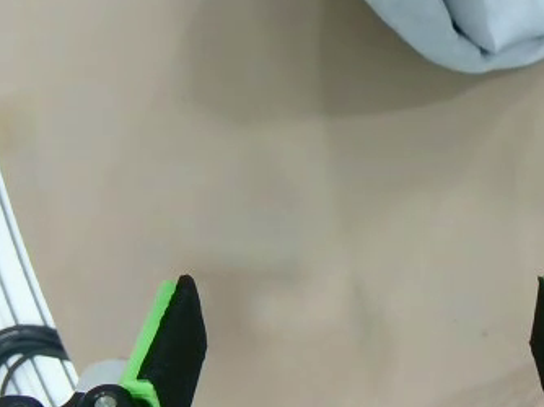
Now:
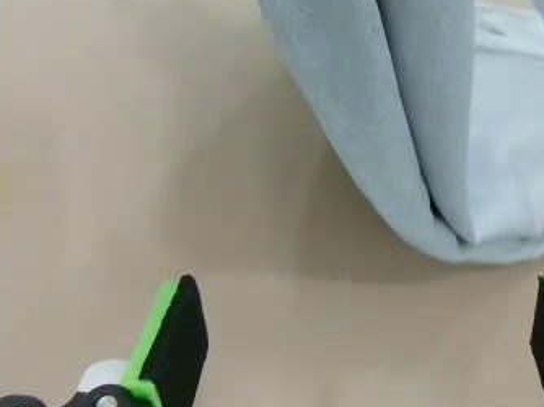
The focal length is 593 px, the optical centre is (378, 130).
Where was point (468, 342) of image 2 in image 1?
[505, 152]
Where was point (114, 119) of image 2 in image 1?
[106, 17]
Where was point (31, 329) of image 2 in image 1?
[83, 250]
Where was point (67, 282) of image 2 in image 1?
[104, 192]
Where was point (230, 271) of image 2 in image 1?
[259, 133]
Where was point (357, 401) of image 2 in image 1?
[411, 232]
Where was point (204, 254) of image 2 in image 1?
[230, 124]
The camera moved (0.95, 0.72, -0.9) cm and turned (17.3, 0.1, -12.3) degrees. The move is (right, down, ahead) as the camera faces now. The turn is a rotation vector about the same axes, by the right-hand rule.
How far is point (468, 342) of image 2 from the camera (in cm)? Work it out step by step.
In image 1: (505, 152)
Lens distortion: too large to triangulate
Depth by eye ≈ 46.3 cm
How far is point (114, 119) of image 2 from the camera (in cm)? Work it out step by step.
In image 1: (106, 17)
Lens distortion: too large to triangulate
Depth by eye ≈ 45.9 cm
